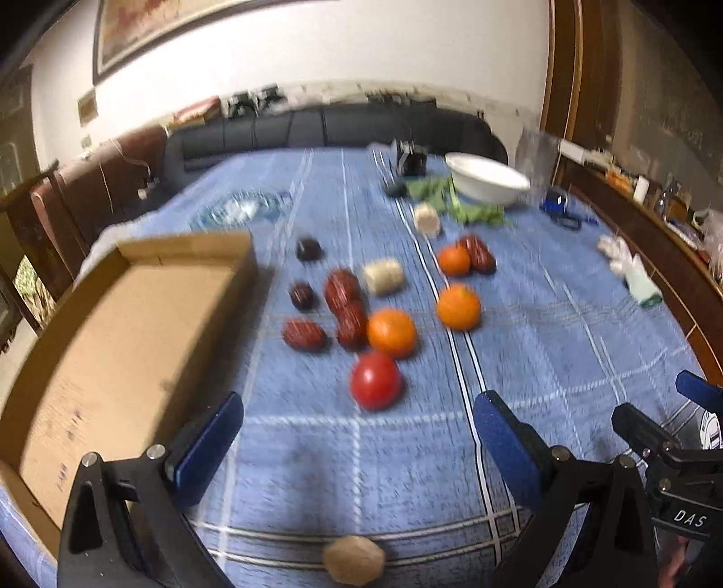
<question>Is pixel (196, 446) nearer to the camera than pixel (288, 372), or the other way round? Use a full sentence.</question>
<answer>Of pixel (196, 446) and pixel (288, 372), the one nearer the lens is pixel (196, 446).</answer>
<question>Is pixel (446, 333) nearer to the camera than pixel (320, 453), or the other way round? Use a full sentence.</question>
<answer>Of pixel (446, 333) and pixel (320, 453), the one nearer the lens is pixel (320, 453).</answer>
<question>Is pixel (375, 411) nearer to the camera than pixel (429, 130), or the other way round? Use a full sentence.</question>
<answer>Of pixel (375, 411) and pixel (429, 130), the one nearer the lens is pixel (375, 411).</answer>
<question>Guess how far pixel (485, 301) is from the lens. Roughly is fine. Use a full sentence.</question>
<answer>From the look of it, pixel (485, 301) is 23 cm from the camera.</answer>
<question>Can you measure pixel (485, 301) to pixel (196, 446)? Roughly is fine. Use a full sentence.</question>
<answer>Between pixel (485, 301) and pixel (196, 446), the distance is 23 cm.</answer>
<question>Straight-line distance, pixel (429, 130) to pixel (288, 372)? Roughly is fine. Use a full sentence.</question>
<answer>The direct distance between pixel (429, 130) and pixel (288, 372) works out to 130 cm.</answer>
